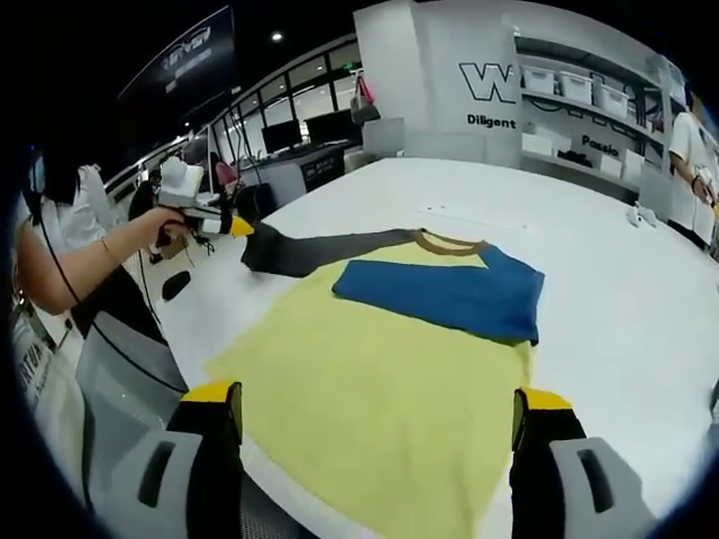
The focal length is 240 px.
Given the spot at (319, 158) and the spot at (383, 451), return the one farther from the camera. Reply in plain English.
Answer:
Looking at the spot at (319, 158) and the spot at (383, 451), the one further back is the spot at (319, 158).
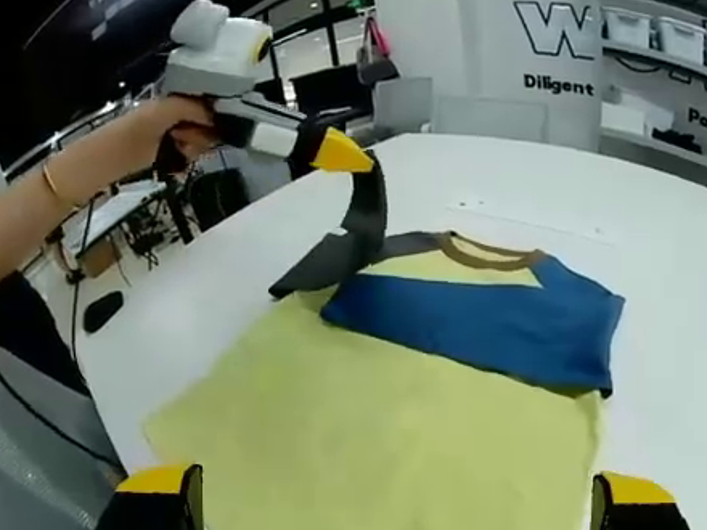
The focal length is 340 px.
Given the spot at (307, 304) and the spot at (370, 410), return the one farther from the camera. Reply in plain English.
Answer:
Looking at the spot at (307, 304) and the spot at (370, 410), the one further back is the spot at (307, 304).
